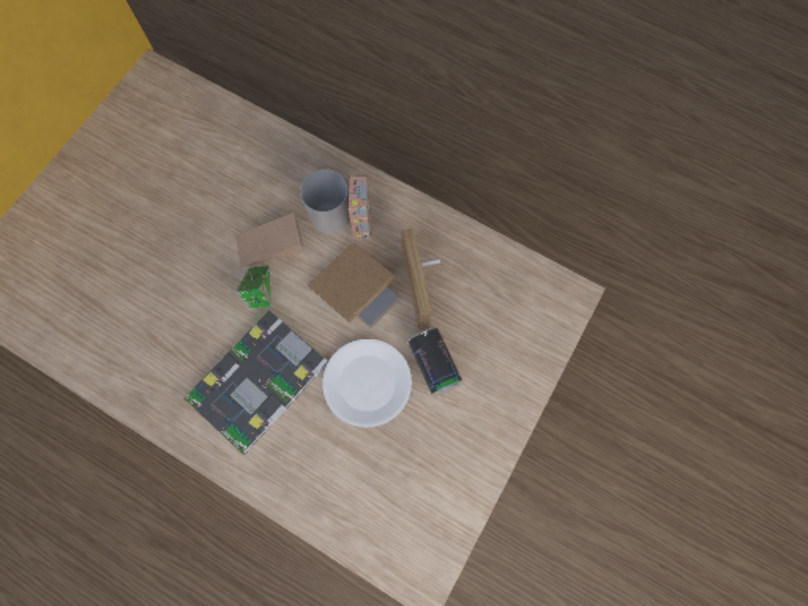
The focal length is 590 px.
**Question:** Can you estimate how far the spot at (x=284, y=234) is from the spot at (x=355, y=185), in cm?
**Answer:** 20.0

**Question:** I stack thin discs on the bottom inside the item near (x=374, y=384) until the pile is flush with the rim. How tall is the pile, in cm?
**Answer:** 1.2

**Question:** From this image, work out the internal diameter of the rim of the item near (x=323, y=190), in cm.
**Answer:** 9.1

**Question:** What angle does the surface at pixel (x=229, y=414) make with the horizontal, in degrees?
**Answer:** 0

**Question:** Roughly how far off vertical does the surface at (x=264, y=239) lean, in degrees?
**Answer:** 73

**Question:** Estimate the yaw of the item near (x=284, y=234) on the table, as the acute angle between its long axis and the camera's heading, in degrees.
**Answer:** 74

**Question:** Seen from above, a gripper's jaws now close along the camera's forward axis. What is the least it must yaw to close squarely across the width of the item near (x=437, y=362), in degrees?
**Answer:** 66

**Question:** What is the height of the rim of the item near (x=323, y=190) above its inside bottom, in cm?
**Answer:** 12.0

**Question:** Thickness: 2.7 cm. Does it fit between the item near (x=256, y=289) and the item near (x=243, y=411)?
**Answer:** No.

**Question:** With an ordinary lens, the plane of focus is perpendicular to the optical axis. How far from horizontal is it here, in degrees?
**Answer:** 17

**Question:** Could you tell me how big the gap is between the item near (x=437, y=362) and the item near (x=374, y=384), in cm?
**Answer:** 2.0

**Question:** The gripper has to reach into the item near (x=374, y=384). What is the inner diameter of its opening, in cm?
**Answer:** 16.4

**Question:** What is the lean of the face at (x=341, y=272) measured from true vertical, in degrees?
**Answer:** 76

